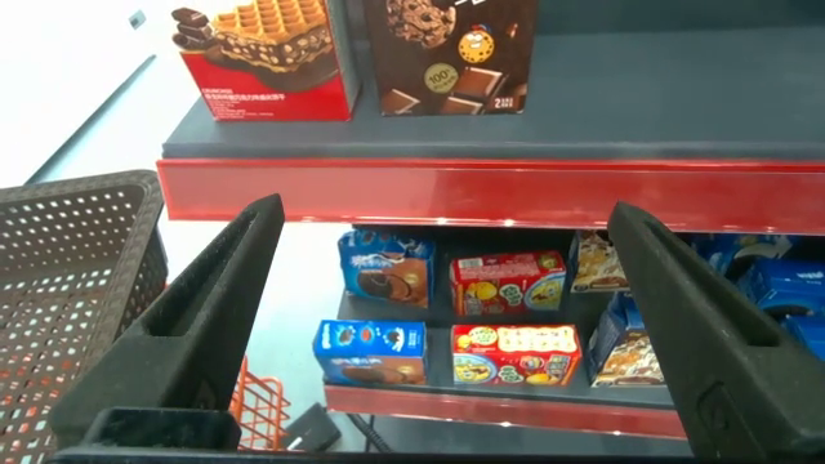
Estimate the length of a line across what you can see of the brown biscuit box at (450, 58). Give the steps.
Real size ≈ 8.8 cm
Endpoints: (374, 58), (530, 58)
Apparent size = 530 - 374 = 156 px
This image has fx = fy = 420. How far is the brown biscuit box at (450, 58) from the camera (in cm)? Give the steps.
Depth = focal length * real size / apparent size = 420 * 8.8 / 156 = 23.7 cm
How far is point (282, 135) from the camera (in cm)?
26.5
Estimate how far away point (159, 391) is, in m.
0.069
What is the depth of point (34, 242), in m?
0.374
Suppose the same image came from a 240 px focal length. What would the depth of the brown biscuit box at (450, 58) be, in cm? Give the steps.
Depth = focal length * real size / apparent size = 240 * 8.8 / 156 = 13.5 cm
